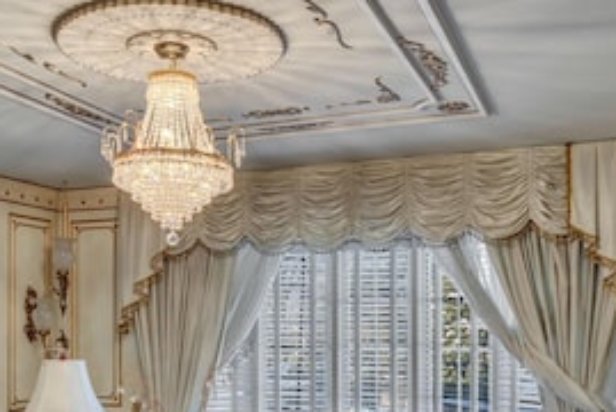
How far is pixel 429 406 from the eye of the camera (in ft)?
15.6

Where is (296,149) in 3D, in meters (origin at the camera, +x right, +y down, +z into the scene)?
(-0.06, -0.30, 4.54)

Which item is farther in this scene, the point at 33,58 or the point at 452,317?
the point at 452,317

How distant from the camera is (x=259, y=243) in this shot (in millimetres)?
4969

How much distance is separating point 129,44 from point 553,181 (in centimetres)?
252

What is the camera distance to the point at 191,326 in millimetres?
5118

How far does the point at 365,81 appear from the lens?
3367 mm

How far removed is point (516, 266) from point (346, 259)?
1.12m

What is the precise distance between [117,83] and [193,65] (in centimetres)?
52

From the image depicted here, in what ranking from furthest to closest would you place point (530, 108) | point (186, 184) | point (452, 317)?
point (452, 317) > point (530, 108) > point (186, 184)

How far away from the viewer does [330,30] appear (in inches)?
110

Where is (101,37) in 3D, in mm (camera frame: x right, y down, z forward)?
(-678, -543, 2728)

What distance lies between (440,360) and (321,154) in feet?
4.70

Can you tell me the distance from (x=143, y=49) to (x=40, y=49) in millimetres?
424

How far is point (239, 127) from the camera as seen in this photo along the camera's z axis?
4083 mm

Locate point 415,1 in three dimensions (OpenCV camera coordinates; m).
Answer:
(0.32, -0.61, 2.50)

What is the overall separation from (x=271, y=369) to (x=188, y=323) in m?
0.62

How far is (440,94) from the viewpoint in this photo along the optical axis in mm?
3513

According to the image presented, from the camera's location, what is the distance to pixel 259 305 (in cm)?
506

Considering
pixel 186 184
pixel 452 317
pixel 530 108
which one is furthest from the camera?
pixel 452 317

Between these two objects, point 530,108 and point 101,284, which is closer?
point 530,108

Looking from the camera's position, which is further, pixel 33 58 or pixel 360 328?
pixel 360 328

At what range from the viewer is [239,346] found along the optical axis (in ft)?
16.6
